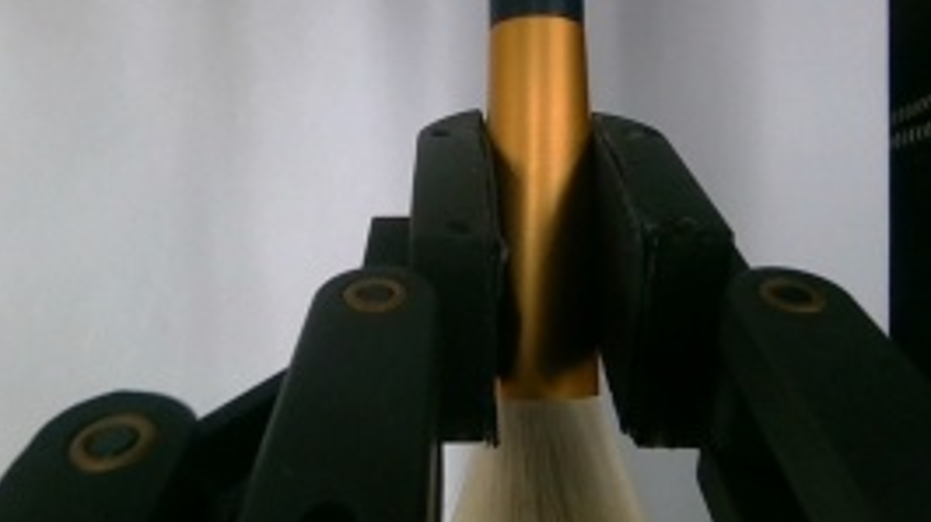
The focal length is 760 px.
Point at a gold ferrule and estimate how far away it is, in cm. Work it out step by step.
Location: (537, 54)
Opposite edges: (536, 18), (546, 396)
Size in the image = sqrt((546 - 536)^2 + (396 - 18)^2) = 378 px
Physical size: about 4.7 cm
Distance from the camera = focal length * physical size / size in the image = 760 * 4.7 / 378 = 9.4 cm
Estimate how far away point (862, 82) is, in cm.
21.6
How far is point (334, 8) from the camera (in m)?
0.194
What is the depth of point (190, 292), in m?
0.198
